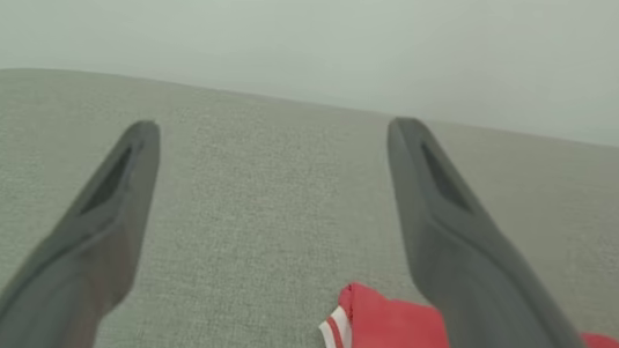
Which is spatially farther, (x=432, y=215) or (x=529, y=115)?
(x=529, y=115)

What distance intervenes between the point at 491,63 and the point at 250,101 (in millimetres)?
307

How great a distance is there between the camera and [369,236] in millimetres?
335

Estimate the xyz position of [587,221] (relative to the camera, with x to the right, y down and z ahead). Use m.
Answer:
(0.180, 0.030, 0.384)

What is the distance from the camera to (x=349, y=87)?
2.138 ft

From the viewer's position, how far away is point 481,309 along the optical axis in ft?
0.258

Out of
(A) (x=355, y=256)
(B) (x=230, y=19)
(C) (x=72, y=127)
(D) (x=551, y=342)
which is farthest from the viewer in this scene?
(B) (x=230, y=19)

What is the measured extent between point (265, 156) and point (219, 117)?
0.234 ft

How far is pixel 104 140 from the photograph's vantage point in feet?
1.282

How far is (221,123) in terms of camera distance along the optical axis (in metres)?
0.431

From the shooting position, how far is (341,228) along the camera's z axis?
1.105ft

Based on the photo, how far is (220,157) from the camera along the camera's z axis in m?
0.386

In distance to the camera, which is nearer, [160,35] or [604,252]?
[604,252]

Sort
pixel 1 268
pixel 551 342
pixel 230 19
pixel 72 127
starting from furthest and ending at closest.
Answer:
1. pixel 230 19
2. pixel 72 127
3. pixel 1 268
4. pixel 551 342

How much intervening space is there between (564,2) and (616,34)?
0.232 feet

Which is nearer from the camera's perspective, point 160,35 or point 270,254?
point 270,254

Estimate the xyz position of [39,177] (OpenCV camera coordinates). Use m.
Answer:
(-0.170, 0.003, 0.344)

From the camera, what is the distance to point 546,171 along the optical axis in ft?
1.439

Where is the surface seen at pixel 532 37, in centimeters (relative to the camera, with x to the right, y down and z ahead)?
(24.2, -15.0, 62.1)

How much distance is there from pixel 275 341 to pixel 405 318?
60 mm

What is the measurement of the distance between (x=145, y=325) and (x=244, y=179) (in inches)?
5.04

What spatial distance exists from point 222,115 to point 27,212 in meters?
0.175

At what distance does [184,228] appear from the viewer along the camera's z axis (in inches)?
12.52
